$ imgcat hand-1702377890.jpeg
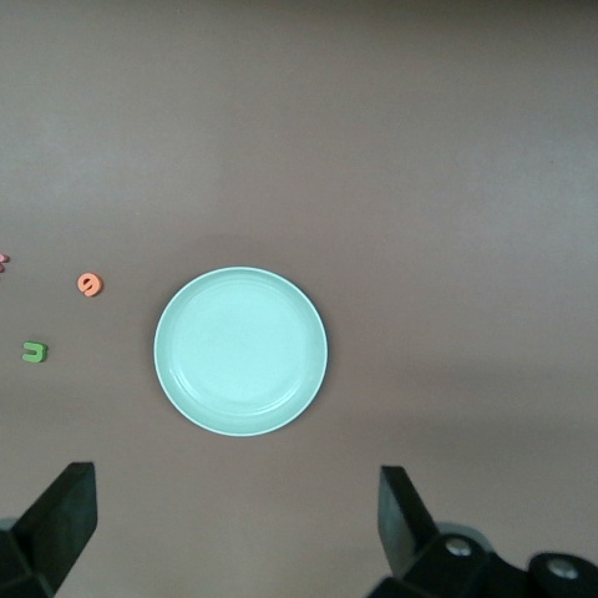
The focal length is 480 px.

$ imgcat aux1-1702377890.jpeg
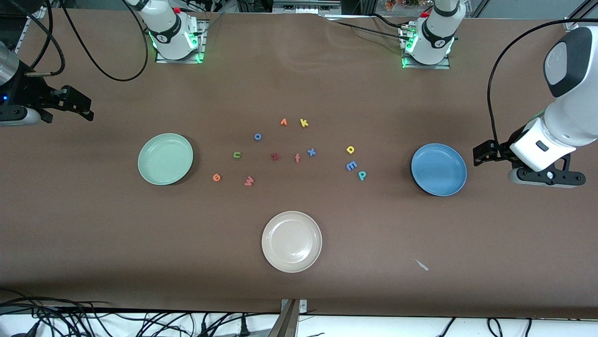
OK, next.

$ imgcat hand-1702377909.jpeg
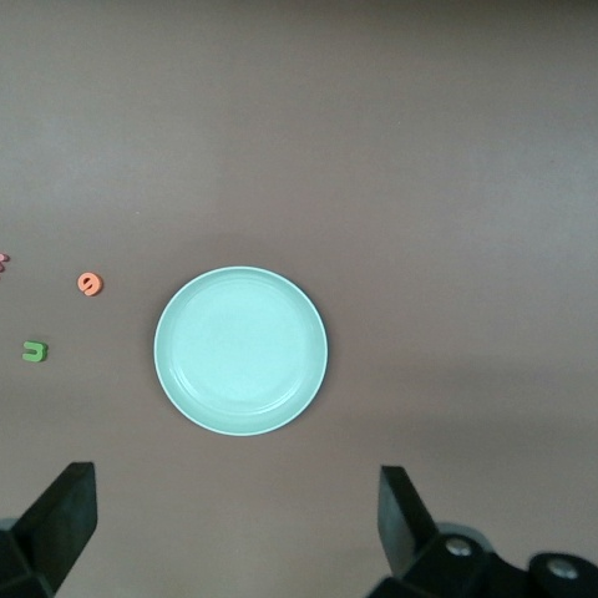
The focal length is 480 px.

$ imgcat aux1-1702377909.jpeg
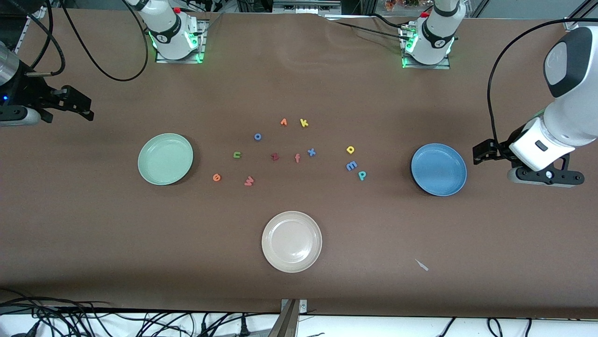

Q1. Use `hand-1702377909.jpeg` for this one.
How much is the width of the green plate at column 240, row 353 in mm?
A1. Close to 200 millimetres.

